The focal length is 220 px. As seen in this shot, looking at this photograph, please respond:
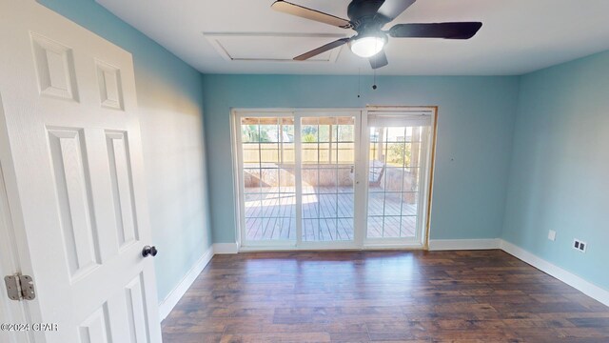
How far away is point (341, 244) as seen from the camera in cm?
320

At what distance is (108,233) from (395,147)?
308 cm

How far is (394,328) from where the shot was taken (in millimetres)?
1866

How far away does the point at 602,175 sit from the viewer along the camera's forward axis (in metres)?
2.15

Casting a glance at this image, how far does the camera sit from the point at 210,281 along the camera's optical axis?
2.51 metres

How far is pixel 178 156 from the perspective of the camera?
7.48ft

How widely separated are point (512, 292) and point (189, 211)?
350 cm

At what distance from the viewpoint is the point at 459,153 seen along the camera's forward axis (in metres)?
3.04

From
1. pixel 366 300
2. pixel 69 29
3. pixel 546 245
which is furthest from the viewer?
pixel 546 245

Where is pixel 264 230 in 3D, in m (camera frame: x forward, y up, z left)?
(3.37, -0.88, 0.61)

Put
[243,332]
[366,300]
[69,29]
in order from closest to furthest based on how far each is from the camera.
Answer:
[69,29]
[243,332]
[366,300]

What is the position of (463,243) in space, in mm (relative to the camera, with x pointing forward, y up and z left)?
(3182, -1021, -2264)

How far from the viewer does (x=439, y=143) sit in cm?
301

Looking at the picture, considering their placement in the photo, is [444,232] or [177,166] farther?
[444,232]

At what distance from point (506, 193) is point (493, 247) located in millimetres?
778

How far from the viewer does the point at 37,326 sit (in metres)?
0.79

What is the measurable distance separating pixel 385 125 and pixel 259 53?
1.84 meters

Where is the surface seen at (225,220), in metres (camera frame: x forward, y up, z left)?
(3.10, -0.68, 1.10)

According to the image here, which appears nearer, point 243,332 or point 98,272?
point 98,272

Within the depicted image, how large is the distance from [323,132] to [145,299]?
2462 mm

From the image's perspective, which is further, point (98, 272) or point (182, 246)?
point (182, 246)

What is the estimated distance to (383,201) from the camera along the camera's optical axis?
10.7ft

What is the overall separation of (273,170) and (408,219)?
2.12 meters
